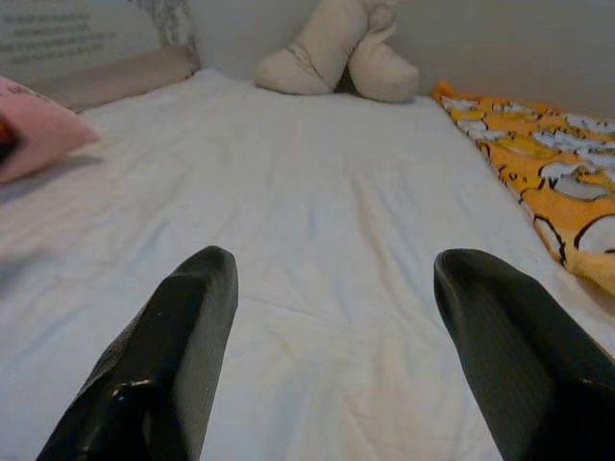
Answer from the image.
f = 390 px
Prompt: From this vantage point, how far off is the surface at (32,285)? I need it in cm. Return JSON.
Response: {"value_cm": 32}

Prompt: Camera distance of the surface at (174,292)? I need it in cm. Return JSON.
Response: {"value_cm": 7}

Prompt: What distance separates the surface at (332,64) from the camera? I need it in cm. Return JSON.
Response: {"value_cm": 107}

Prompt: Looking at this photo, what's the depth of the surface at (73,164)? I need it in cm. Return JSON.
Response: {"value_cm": 53}

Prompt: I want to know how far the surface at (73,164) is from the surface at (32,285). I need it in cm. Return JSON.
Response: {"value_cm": 27}

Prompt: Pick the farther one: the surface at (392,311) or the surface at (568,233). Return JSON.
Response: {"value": "surface at (568,233)"}

